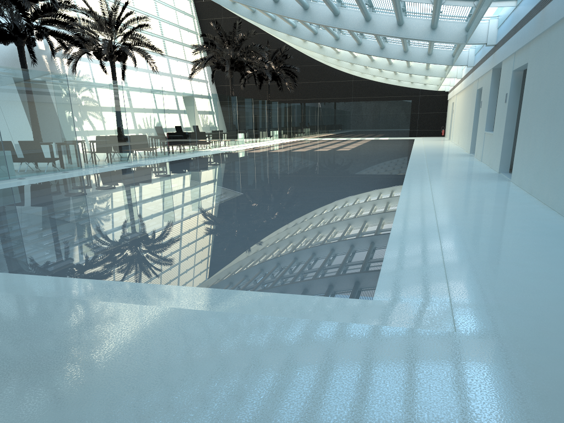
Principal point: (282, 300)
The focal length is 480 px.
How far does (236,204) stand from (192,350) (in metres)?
5.64

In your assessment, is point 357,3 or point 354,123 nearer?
point 357,3

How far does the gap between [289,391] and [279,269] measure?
2242mm

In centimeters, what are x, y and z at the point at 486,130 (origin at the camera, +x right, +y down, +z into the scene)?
(625, -521, 1467)

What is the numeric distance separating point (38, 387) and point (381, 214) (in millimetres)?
5576

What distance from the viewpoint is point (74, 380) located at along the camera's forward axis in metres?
2.49

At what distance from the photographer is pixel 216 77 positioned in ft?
132

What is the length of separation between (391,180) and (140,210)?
5894mm

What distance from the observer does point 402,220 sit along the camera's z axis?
6566 mm

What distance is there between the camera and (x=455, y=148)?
70.8 feet

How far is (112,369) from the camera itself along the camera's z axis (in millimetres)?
2601

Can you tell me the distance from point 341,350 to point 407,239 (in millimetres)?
3053

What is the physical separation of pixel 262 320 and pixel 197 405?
3.49ft

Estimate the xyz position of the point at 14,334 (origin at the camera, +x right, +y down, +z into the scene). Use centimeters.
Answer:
(-171, 21, 307)

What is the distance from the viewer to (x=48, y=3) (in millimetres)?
17031

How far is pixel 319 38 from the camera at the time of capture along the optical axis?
66.2 feet

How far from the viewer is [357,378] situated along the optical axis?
2.46m

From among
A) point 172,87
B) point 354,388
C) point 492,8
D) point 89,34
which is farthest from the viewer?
point 492,8

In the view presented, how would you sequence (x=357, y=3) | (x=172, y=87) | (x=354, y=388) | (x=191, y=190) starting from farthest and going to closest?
(x=172, y=87) → (x=357, y=3) → (x=191, y=190) → (x=354, y=388)

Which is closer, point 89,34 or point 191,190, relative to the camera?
point 191,190

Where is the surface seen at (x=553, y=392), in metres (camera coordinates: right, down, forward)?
(1.30, 0.44, 2.30)

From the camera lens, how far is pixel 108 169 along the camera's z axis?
14745 millimetres

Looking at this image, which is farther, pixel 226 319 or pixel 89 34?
pixel 89 34
